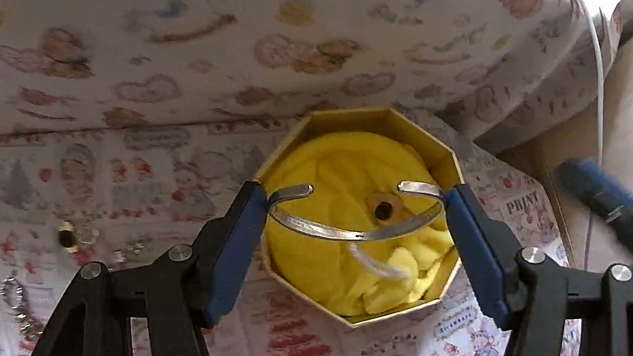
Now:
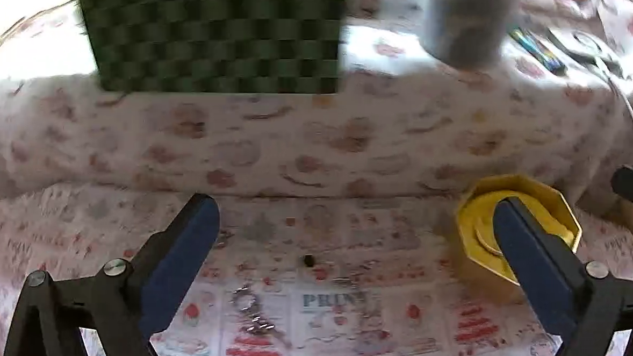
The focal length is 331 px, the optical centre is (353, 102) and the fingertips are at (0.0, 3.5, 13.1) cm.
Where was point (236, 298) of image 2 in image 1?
[7, 291]
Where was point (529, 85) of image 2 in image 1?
out of view
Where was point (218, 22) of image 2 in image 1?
out of view
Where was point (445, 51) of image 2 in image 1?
out of view
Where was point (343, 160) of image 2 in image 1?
[70, 90]
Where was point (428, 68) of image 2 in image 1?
out of view
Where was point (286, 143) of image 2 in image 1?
out of view
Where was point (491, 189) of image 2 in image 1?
[333, 128]
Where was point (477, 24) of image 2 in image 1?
out of view
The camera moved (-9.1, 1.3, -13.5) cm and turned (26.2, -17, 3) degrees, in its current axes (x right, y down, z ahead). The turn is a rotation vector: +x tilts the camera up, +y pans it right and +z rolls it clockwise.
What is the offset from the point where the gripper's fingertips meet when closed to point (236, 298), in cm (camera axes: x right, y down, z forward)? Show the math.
Match in image 1: (7, 291)
Lens distortion: too large to triangulate
Estimated depth ≈ 21.7 cm
Right of the camera ≈ -9.2 cm
Down from the camera ≈ 15.5 cm
Offset = (right, down, depth) − fingertips = (-9.2, 15.5, 21.7) − (0.0, 3.5, 13.1) = (-9.2, 12.0, 8.6) cm
Between the fingers? no
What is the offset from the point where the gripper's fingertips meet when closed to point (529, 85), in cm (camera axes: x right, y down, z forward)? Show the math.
Match in image 1: out of view, so can't triangulate
Estimated depth ≈ 25.5 cm
Right of the camera ≈ 15.1 cm
Down from the camera ≈ -1.5 cm
Offset = (right, down, depth) − fingertips = (15.1, -1.5, 25.5) − (0.0, 3.5, 13.1) = (15.1, -5.0, 12.4) cm
Between the fingers? no
